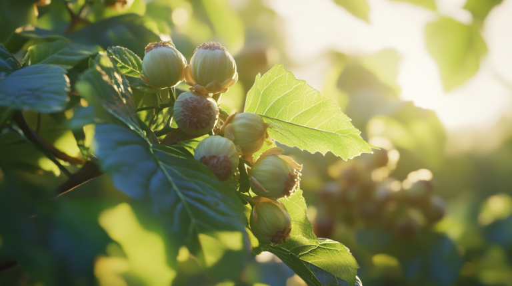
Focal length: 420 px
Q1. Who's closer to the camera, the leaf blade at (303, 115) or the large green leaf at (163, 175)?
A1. large green leaf

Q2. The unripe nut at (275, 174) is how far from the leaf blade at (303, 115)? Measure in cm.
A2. 3.6

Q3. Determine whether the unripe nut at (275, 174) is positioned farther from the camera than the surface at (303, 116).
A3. nope

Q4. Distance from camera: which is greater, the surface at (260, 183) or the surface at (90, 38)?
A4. surface at (90, 38)

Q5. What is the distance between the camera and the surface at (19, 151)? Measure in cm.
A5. 23.7

